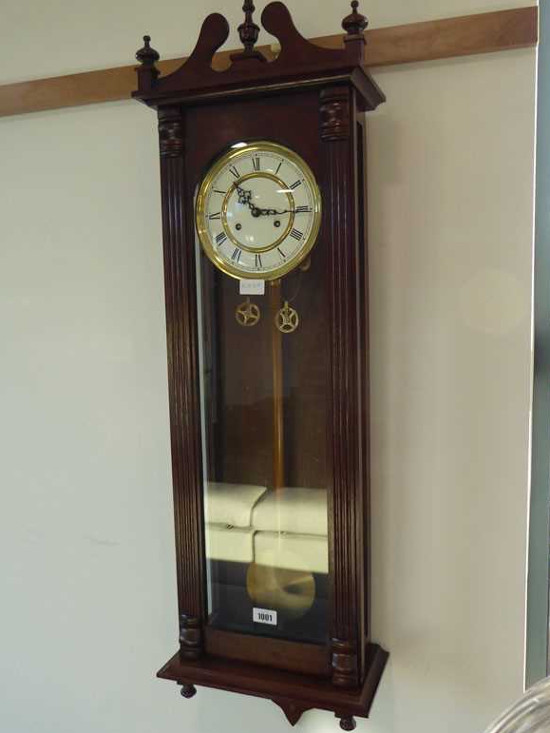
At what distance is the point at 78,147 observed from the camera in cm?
129

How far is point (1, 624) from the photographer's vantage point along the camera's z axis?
1453mm

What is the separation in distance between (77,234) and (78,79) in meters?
0.29

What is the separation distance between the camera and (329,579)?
1060mm

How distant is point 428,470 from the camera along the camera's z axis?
3.73ft

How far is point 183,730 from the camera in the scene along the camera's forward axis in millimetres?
1327

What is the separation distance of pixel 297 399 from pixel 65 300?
553 mm

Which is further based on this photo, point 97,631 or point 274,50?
point 97,631

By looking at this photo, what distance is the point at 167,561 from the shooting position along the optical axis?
1306 mm

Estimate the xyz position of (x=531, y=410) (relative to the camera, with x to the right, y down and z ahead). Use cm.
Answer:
(43, 7, 112)

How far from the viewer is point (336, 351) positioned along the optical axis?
3.32 ft

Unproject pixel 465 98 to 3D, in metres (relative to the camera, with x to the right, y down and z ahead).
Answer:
(0.31, -0.43, 1.08)

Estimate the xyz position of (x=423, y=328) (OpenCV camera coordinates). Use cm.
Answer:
(25, -6, 112)

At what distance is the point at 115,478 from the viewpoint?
1328mm

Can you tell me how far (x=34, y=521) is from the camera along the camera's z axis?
4.59 ft

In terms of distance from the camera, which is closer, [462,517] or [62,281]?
[462,517]

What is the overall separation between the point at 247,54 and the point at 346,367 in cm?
49

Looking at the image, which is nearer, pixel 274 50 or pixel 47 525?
pixel 274 50

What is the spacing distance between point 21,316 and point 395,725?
41.7 inches

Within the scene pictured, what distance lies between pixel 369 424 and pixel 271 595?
0.33m

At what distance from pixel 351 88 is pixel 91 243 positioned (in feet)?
1.96
